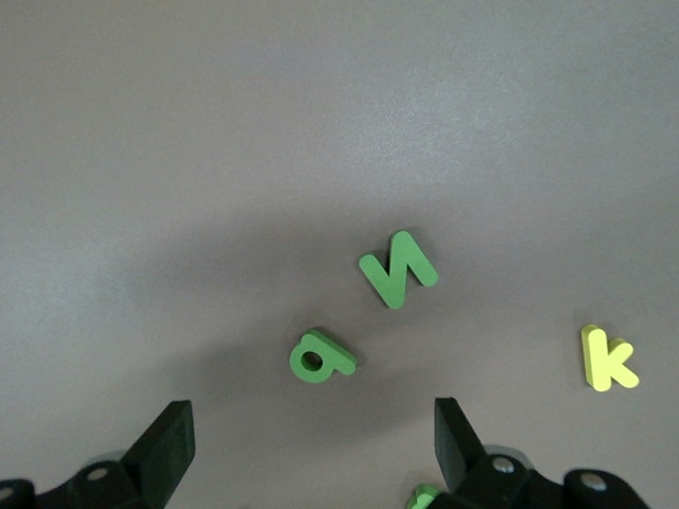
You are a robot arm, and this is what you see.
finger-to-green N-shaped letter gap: 0.084 m
